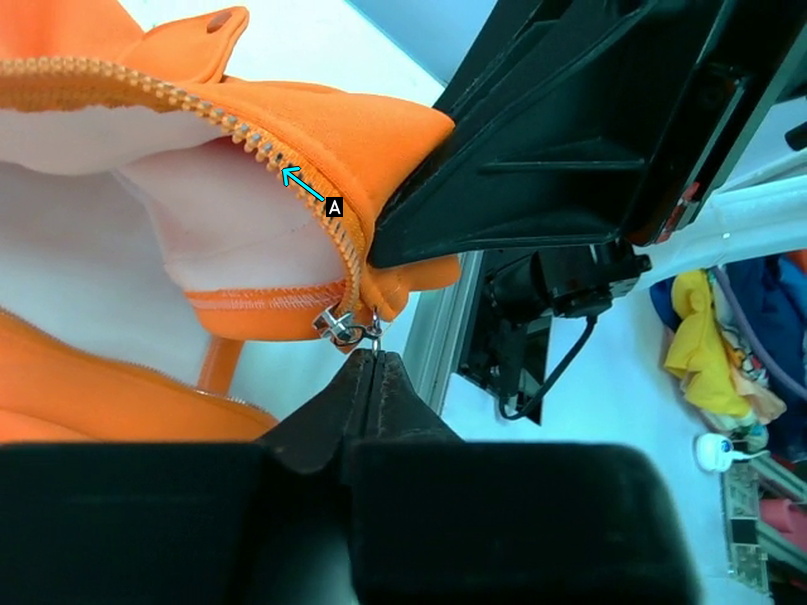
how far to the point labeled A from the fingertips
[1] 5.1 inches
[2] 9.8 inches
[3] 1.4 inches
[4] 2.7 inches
4
